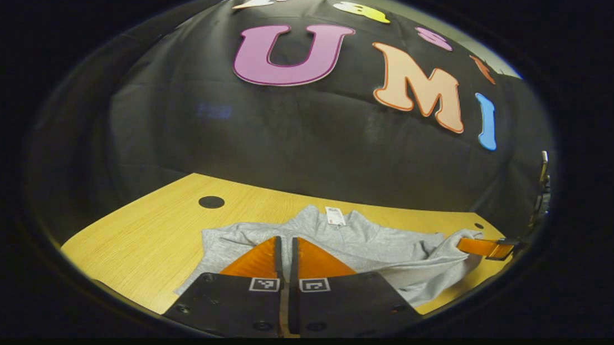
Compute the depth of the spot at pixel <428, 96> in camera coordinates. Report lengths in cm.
36.4cm.
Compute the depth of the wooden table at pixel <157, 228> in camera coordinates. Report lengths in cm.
19.2cm.
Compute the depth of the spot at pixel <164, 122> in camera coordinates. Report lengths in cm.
36.7cm.
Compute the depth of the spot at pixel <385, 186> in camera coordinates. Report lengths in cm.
46.9cm.
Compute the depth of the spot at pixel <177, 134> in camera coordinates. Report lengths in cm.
38.8cm.
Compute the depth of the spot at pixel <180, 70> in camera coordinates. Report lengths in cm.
32.0cm.
